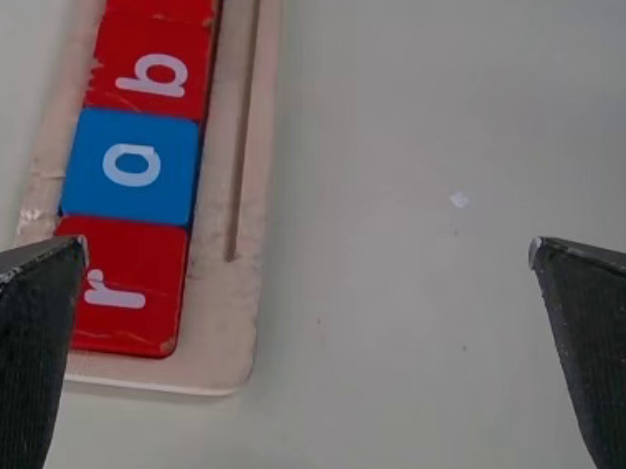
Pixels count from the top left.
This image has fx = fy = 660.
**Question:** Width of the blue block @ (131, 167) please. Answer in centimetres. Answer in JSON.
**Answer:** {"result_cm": 3.0}

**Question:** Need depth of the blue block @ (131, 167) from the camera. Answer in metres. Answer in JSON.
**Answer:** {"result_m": 0.156}

